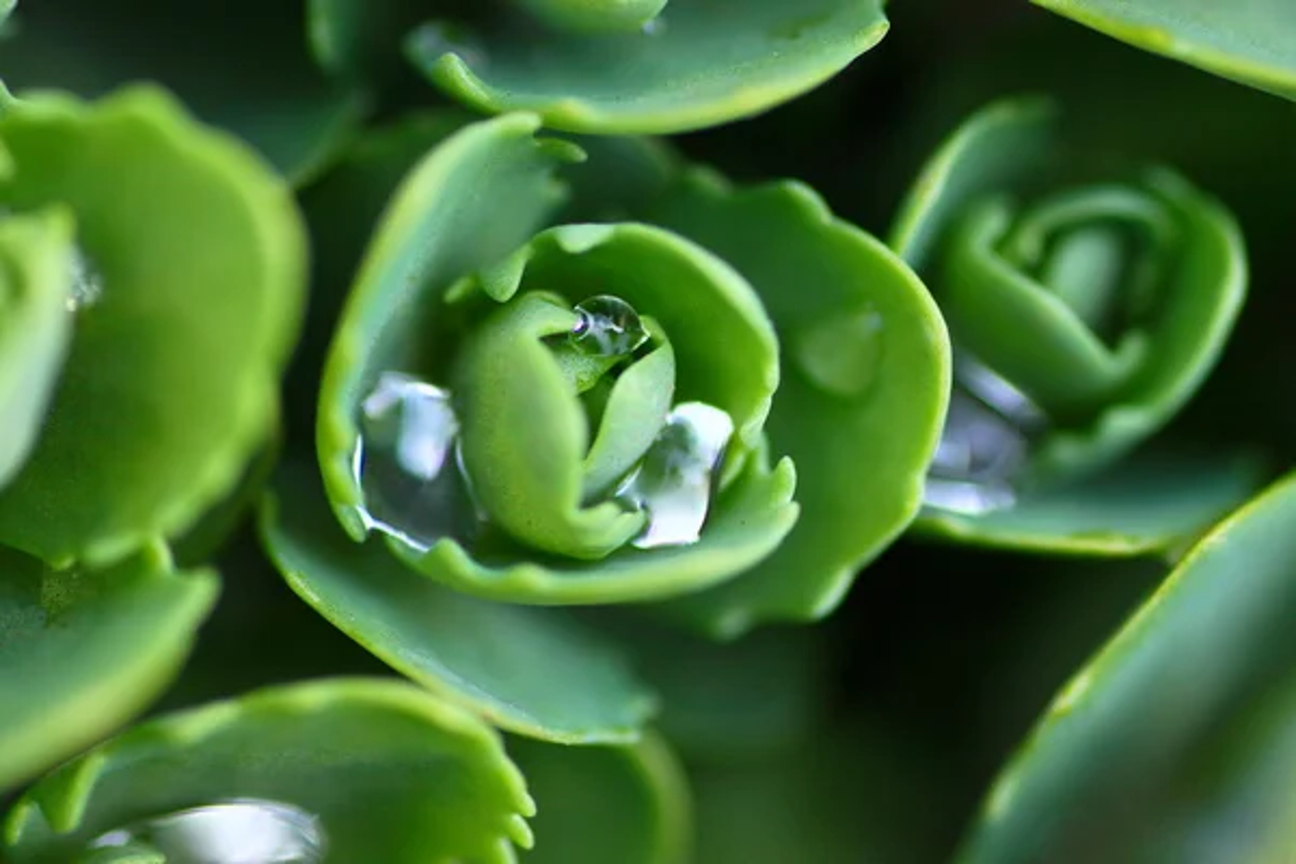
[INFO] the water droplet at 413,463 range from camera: 8.4 centimeters
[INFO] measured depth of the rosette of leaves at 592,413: 8.1 centimeters
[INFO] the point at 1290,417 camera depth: 10.0 centimeters
